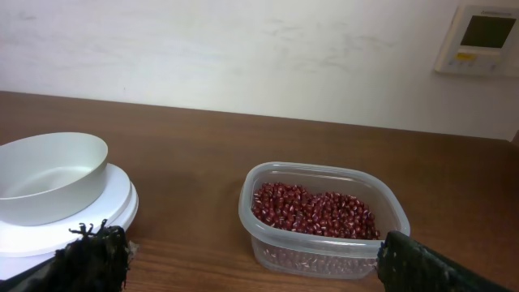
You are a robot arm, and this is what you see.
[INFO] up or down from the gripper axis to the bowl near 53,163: down
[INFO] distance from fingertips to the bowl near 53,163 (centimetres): 32.9
